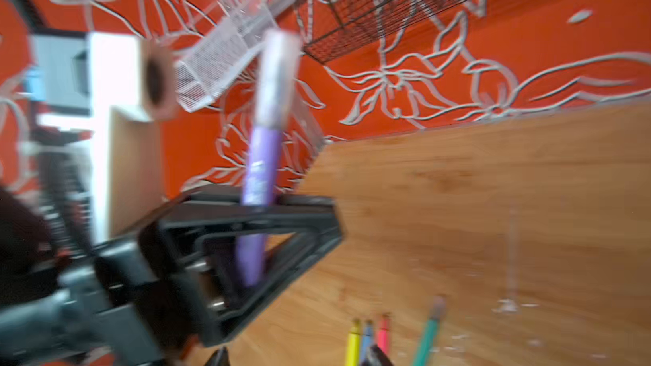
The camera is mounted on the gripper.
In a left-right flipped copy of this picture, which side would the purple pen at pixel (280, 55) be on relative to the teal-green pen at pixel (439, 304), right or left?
right
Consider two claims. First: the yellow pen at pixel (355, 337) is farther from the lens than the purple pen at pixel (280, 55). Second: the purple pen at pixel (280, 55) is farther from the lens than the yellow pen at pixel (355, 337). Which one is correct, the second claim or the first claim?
the first claim
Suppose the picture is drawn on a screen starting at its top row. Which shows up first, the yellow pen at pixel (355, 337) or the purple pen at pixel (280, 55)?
the purple pen
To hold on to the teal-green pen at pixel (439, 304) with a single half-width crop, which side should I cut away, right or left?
left
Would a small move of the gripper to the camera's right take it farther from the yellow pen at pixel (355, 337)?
no
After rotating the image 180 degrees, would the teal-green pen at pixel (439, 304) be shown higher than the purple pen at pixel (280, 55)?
yes
